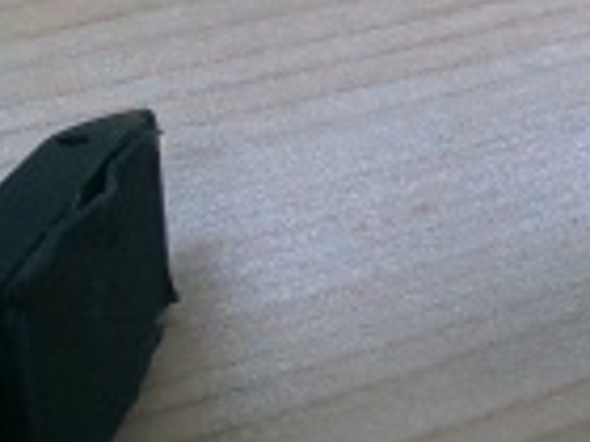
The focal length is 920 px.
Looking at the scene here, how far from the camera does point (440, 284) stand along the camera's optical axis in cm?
10.6

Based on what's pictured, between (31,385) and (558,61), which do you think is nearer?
(31,385)

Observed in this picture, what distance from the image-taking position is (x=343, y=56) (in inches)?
4.71

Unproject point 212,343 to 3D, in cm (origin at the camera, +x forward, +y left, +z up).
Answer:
(10.6, 0.9, -1.3)

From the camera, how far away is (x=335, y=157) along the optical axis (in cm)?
11.4

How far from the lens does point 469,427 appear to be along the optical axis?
10.0 cm

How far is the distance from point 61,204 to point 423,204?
49 mm

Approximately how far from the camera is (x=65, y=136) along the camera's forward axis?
8.7cm

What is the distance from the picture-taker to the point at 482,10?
0.121m

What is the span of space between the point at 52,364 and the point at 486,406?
1.96 inches

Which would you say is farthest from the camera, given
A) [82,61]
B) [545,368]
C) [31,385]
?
[82,61]

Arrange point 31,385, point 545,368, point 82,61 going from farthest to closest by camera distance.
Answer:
point 82,61 > point 545,368 > point 31,385

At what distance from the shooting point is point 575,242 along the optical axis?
0.107 meters

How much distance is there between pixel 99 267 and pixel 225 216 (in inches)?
1.40

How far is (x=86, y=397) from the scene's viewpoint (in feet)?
0.249

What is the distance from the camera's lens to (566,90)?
115mm

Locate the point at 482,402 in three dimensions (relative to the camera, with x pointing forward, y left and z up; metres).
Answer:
(0.101, -0.021, -0.019)

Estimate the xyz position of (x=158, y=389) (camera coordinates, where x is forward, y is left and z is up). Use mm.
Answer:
(105, 15, -18)
